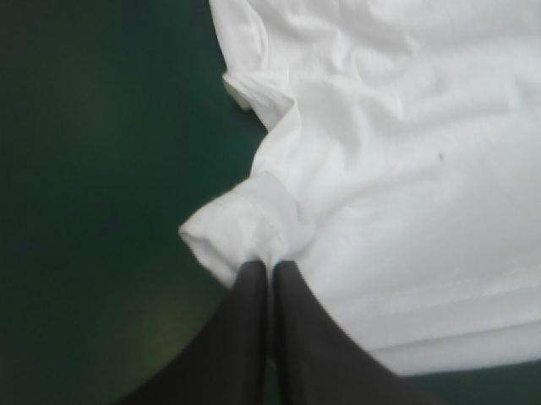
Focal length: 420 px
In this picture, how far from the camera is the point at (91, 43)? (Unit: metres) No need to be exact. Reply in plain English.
The picture puts the point at (91, 43) at a depth of 0.31 metres.
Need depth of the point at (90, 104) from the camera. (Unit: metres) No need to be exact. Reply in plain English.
From the look of it, the point at (90, 104) is 0.31 metres from the camera.
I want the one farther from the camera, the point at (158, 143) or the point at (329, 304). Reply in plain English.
Of the two, the point at (158, 143) and the point at (329, 304), the farther is the point at (158, 143).
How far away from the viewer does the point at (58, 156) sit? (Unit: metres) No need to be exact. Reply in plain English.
From the lens, the point at (58, 156) is about 0.30 metres away.
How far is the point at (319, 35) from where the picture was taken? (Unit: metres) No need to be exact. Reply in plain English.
From the look of it, the point at (319, 35) is 0.27 metres from the camera.
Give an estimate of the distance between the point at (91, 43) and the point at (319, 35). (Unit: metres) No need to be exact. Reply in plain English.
The segment joining the point at (91, 43) and the point at (319, 35) has a length of 0.17 metres.
